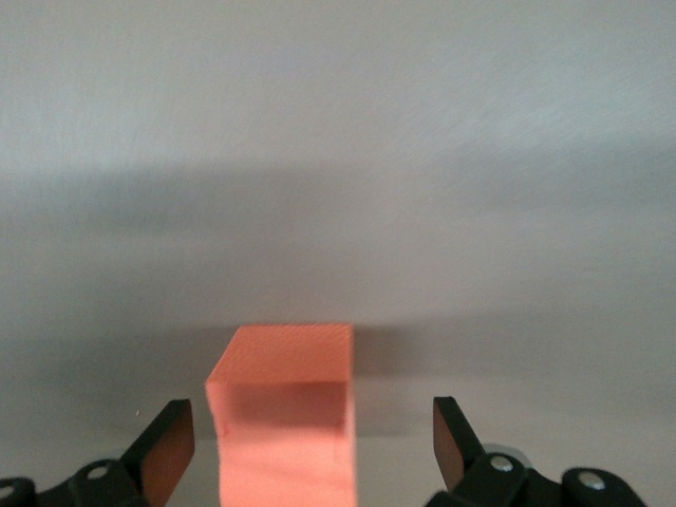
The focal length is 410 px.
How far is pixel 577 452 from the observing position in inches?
9.01

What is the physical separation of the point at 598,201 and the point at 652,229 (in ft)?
0.104

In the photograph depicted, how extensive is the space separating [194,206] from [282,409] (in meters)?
0.104

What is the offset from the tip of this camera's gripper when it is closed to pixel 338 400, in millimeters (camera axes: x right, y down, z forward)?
(10, -1, 1)

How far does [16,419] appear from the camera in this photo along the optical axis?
228 millimetres

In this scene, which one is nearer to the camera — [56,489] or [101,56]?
[56,489]

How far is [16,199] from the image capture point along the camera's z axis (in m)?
0.199

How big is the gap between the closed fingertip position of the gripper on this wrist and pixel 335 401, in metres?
0.009

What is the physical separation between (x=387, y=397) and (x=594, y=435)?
119 millimetres

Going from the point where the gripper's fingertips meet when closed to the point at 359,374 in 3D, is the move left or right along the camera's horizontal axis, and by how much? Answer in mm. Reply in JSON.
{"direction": "right", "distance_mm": 21}

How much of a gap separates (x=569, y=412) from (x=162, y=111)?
26.2cm

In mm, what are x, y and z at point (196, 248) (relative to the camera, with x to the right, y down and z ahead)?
(-72, -3, 205)

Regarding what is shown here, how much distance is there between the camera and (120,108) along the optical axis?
0.187 metres

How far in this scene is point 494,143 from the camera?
0.193 meters

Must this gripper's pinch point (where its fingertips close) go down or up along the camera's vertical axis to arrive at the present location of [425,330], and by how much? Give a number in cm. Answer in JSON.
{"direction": "up", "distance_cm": 2.0}

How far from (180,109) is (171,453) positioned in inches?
5.70

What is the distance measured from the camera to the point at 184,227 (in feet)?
0.661

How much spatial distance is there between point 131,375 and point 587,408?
25.0 cm

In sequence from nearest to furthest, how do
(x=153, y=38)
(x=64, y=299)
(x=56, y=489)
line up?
(x=56, y=489) < (x=153, y=38) < (x=64, y=299)

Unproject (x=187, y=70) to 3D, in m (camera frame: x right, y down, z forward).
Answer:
(-0.069, -0.084, 0.184)

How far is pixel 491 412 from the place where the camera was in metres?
0.225

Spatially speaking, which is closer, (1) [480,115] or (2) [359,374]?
(1) [480,115]

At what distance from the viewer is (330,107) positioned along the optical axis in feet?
0.627

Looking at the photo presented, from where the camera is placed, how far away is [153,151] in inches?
7.55

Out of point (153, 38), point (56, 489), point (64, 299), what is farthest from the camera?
point (64, 299)

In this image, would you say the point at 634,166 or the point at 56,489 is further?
the point at 634,166

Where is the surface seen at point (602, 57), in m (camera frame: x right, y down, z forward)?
(0.119, -0.090, 0.183)
